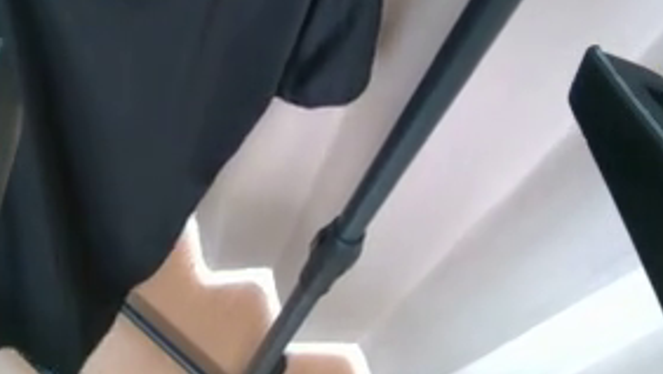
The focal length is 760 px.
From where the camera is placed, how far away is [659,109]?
0.130 m

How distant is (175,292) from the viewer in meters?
1.314

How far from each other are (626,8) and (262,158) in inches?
20.34

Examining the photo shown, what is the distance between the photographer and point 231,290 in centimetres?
134.4

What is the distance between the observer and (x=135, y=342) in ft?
4.125

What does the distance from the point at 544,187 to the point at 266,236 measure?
516 mm

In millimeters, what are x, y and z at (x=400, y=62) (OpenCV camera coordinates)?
(71, -133, 806)

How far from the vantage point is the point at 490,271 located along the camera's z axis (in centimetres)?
94.9

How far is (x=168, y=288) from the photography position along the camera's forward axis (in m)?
1.314

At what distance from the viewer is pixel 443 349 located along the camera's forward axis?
1.117 metres

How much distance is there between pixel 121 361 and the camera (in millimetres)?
1235

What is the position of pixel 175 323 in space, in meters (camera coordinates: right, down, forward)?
(-0.267, 0.229, 1.291)

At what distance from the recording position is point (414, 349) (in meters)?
1.188

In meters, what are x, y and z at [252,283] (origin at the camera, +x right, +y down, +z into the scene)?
(-0.143, 0.167, 1.355)

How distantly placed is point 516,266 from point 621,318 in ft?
0.397
